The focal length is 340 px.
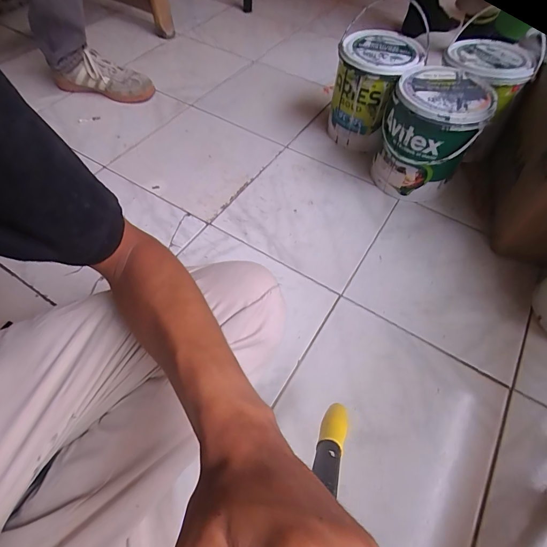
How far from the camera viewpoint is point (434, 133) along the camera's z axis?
1.979 feet

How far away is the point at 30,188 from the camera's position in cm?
23.5

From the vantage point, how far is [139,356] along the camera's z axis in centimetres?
35.9

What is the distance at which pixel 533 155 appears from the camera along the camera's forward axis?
0.625 meters

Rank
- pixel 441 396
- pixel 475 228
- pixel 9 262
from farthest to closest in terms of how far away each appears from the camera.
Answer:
1. pixel 475 228
2. pixel 9 262
3. pixel 441 396

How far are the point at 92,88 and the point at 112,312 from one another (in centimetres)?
79.1

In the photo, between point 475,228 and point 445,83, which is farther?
point 475,228

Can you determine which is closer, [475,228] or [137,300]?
[137,300]

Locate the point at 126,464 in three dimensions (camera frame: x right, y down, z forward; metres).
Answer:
(-0.147, 0.191, 0.337)

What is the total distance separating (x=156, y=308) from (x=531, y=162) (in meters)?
0.714

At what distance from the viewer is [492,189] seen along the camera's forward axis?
73.5 cm

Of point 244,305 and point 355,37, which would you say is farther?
point 355,37

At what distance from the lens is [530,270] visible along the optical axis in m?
0.655

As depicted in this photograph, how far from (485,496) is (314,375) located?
0.890 feet

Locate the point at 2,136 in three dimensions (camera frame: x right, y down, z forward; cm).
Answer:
(-17.2, -8.7, 21.3)

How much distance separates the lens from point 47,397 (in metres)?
0.341

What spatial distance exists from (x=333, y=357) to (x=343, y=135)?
54.3 cm

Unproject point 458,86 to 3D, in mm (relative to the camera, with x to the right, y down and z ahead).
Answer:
(351, -354, 640)

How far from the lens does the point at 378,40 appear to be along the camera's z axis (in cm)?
71.7

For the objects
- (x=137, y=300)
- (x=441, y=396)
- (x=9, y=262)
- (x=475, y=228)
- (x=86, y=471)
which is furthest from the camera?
(x=475, y=228)

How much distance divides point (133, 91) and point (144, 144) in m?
0.196

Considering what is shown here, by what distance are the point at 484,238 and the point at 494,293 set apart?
13.1 centimetres

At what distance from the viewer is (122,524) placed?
343 mm
